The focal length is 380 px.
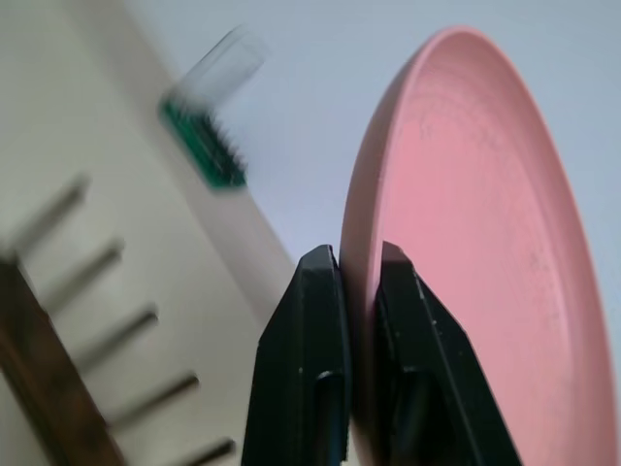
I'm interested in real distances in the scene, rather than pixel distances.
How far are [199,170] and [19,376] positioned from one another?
0.39 meters

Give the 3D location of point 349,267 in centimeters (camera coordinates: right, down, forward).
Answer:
(0.9, 0.7, 7.7)

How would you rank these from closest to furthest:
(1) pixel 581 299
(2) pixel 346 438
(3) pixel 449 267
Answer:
(2) pixel 346 438 < (3) pixel 449 267 < (1) pixel 581 299

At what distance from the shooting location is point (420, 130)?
13.9 cm

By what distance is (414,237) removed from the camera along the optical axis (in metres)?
0.13

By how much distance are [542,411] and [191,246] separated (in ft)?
1.15

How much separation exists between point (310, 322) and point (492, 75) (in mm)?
153

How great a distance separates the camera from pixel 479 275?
166 millimetres

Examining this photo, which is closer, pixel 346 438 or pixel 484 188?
pixel 346 438

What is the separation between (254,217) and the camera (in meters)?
0.64

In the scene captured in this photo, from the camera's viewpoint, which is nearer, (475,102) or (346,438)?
(346,438)

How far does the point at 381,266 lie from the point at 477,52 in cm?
11.8

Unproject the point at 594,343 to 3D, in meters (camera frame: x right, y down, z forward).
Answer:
(0.152, 0.058, 0.199)

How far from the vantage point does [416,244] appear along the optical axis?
134 mm

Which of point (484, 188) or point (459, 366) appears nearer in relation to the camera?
point (459, 366)

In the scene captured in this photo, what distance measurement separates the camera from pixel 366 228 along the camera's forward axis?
75mm

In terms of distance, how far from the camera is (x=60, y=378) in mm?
221

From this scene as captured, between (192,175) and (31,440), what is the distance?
1.221 ft

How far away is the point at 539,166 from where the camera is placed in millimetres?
208

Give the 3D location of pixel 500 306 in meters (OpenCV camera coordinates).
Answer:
(0.090, 0.034, 0.176)

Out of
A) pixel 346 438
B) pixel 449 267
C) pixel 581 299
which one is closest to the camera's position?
pixel 346 438

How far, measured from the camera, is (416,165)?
137 mm

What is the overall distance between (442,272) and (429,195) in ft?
0.10
